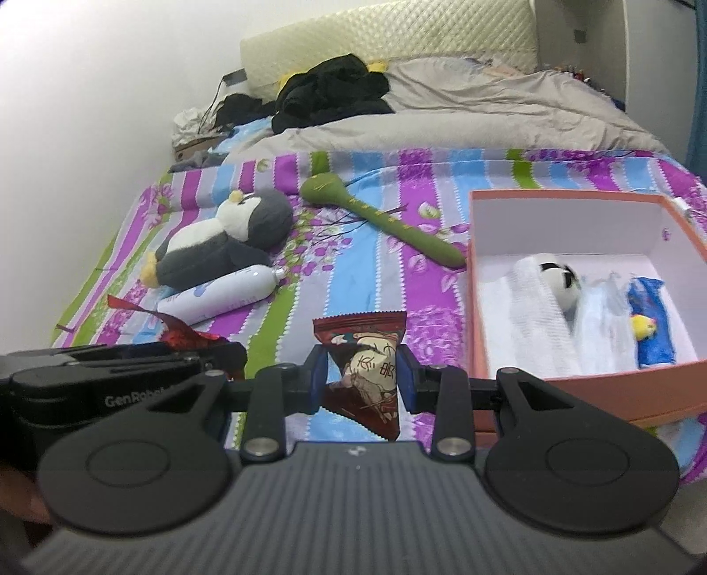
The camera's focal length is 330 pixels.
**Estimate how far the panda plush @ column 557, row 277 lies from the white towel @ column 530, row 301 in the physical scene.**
0.045 m.

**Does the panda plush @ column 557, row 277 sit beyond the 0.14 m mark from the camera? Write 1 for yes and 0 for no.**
1

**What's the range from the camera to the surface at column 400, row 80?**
1.055 m.

